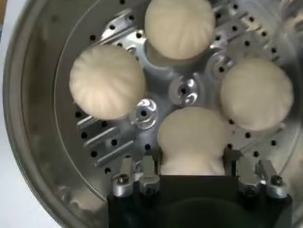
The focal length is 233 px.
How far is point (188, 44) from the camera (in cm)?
23.2
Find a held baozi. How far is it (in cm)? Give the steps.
Pixel: (192, 133)
Opposite edges: (158, 141), (227, 141)
Size in pixels = 227 - 158 = 69 px
Actual size ≈ 6.8 cm
Distance = focal length * actual size / size in pixels = 233 * 6.8 / 69 = 23.0 cm
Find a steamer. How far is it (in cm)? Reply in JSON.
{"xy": [30, 108], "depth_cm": 20.4}
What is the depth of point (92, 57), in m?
0.223
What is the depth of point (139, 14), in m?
0.273
